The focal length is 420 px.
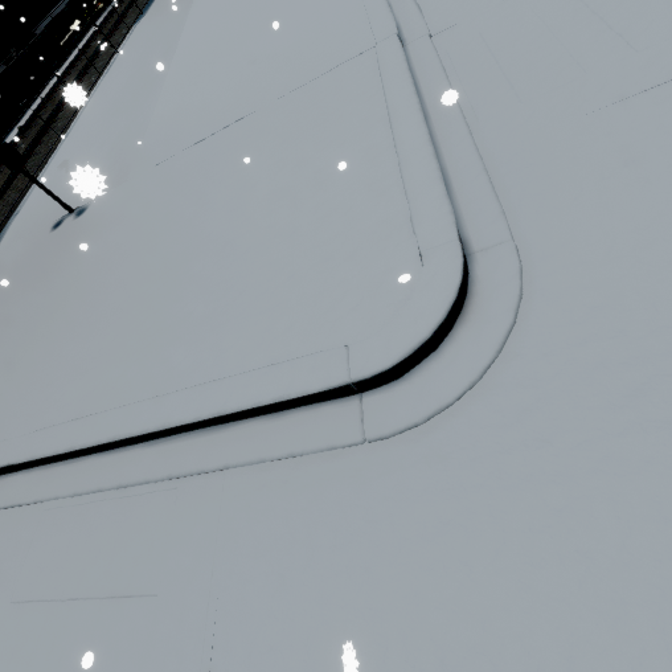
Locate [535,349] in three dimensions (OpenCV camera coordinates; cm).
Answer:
(140, 9, 311)

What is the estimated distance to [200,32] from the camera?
36.4 feet

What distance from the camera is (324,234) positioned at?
14.3 ft

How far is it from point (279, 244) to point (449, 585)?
11.3ft

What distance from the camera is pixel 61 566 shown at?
3946 mm

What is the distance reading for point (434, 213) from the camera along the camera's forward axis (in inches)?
151

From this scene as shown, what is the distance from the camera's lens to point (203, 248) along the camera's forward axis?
17.3ft

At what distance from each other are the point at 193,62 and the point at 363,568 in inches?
446

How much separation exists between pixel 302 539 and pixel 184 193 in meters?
5.31

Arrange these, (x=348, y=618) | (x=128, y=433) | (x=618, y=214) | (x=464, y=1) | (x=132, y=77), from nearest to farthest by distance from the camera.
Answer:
(x=348, y=618), (x=618, y=214), (x=128, y=433), (x=464, y=1), (x=132, y=77)

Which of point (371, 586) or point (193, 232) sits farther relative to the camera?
point (193, 232)

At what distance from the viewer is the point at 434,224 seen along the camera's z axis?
3.76 metres

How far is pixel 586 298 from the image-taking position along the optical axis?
10.3ft

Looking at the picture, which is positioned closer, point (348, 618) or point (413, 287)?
point (348, 618)

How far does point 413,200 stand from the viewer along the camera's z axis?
4009 mm

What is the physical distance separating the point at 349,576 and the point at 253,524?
88cm

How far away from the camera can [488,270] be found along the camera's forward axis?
3527mm

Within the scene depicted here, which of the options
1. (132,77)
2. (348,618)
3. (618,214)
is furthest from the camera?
(132,77)

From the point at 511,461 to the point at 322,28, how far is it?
25.8ft

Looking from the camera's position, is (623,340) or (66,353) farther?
(66,353)

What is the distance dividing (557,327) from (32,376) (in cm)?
617

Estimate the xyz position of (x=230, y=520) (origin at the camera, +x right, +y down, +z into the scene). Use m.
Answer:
(-0.86, 1.49, 3.44)

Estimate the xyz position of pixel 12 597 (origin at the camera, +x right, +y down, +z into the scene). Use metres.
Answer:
(-3.13, 2.52, 4.00)
